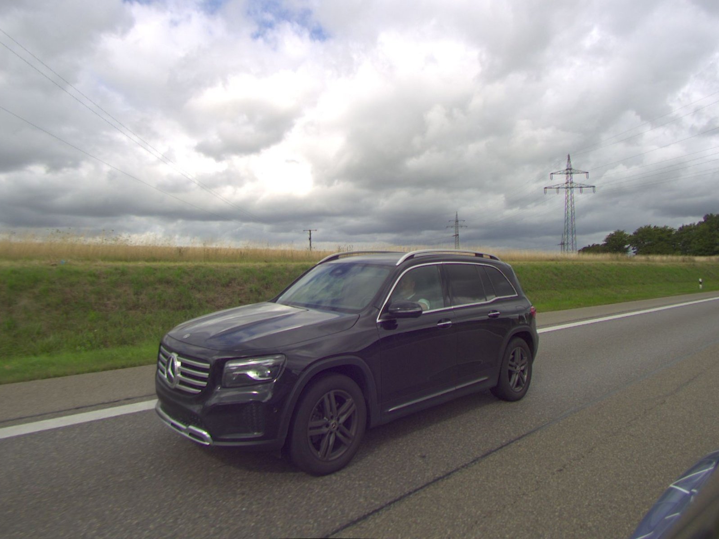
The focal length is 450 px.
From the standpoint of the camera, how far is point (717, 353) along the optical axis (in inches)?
326

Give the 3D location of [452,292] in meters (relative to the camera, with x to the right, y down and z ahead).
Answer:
(0.99, 0.23, 4.90)

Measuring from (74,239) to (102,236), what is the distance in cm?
91

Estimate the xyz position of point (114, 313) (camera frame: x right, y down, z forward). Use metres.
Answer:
(-5.26, 0.90, 9.22)

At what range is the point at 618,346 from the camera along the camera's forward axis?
8727mm

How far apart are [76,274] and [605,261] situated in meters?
34.9

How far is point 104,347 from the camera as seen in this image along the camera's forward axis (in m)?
8.07

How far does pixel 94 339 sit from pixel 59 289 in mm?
1577

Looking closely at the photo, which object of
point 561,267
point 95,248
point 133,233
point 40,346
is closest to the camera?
point 40,346

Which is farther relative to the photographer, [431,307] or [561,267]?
[561,267]

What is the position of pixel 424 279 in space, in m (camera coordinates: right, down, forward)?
(0.60, 0.09, 4.27)

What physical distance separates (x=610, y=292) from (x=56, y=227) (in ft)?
91.5

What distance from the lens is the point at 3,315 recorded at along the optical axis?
312 inches

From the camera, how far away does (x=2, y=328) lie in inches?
302

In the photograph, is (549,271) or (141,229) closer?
(141,229)

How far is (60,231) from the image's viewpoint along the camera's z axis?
13.8m

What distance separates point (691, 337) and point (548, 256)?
22.8 m

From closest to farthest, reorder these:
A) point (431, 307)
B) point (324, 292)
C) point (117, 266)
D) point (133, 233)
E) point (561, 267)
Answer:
point (431, 307), point (324, 292), point (117, 266), point (133, 233), point (561, 267)

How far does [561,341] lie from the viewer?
9276mm

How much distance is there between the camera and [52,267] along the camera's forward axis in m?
9.52

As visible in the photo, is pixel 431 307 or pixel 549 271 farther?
pixel 549 271

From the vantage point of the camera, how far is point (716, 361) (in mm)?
7557

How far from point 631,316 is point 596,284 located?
15.2 meters
